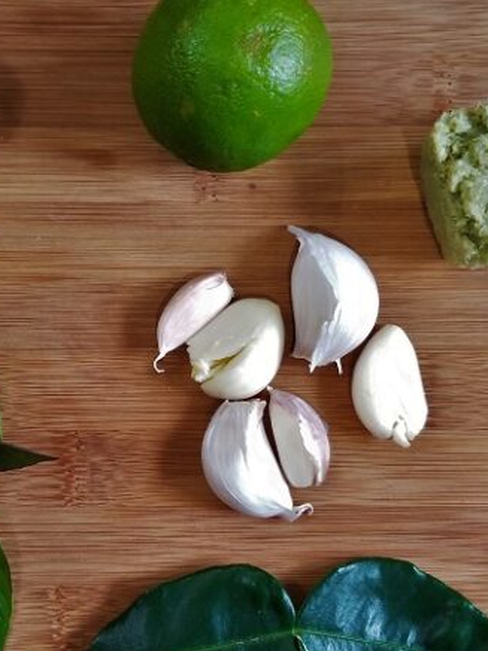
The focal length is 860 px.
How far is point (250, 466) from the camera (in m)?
0.231
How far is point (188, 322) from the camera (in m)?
0.240
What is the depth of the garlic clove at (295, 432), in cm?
24.5
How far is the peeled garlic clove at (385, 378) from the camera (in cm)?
24.4
